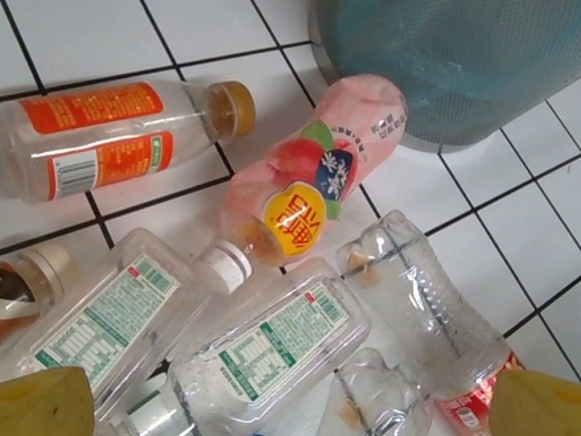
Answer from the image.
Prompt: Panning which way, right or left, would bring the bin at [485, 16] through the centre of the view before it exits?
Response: Right

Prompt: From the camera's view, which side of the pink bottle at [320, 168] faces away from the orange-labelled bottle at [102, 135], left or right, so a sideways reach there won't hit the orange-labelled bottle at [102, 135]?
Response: Right

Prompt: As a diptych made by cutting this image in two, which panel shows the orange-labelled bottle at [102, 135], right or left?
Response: Left

